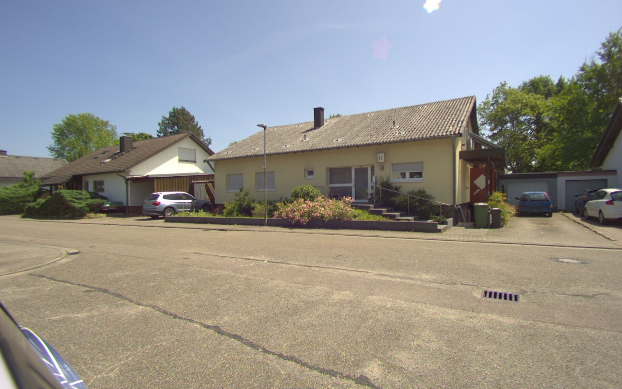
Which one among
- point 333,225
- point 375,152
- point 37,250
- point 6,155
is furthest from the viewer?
point 6,155

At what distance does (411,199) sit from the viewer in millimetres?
15337

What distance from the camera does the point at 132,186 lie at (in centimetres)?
2504

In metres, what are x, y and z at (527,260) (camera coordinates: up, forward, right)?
(-1.56, 7.71, 5.28)

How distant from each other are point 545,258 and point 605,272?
1.53 m

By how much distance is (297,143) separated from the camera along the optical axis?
70.4 ft

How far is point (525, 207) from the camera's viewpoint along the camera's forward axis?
19.2 metres

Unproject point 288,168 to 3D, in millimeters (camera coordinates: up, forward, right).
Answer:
(1516, 20174, -1089)

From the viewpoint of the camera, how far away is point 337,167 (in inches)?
722

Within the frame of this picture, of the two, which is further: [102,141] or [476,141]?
[102,141]

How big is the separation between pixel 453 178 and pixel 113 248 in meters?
14.2

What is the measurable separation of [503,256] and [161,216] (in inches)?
725

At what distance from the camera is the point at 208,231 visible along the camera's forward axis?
15.3 meters

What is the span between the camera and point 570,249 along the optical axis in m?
9.43

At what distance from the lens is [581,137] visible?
3214 cm

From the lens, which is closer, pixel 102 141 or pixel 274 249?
pixel 274 249

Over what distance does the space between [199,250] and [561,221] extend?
1908 cm

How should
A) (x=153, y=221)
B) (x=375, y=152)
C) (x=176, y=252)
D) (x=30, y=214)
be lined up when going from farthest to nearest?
(x=30, y=214)
(x=153, y=221)
(x=375, y=152)
(x=176, y=252)

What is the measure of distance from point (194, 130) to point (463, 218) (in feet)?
161

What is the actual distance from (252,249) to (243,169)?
13.1 metres

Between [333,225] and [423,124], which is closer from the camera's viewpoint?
[333,225]

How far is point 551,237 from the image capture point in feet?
39.6

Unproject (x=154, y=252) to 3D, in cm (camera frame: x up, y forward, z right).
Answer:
(-169, 949, -445)
